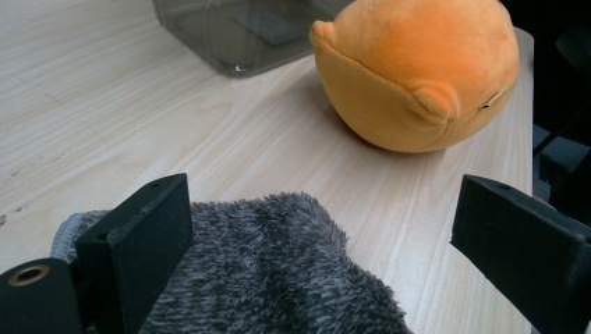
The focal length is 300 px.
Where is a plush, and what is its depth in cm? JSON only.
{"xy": [417, 57], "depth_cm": 16.6}
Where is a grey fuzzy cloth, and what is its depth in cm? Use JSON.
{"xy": [268, 279], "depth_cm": 13.7}
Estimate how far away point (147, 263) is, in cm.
7.0
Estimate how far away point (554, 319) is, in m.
0.060
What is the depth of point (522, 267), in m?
0.067
